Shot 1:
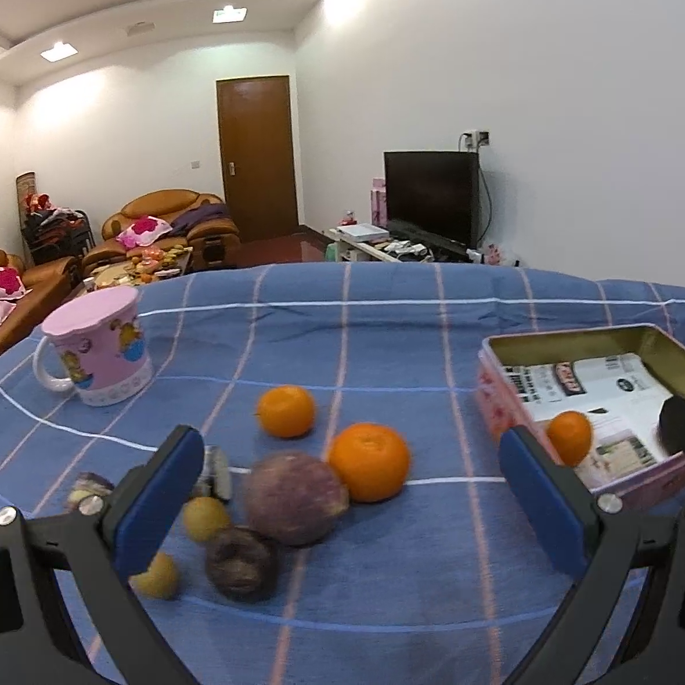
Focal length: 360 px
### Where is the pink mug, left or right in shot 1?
Left

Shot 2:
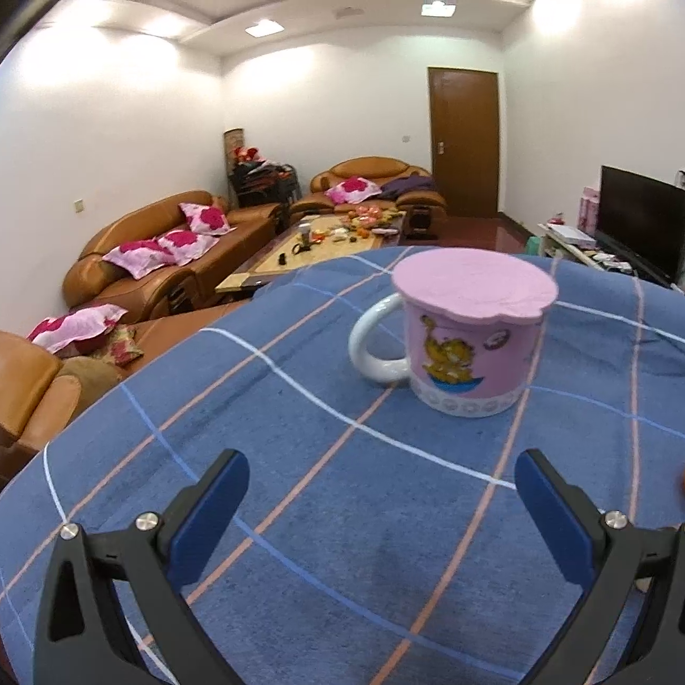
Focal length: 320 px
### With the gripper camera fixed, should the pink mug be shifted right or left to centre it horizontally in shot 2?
Left

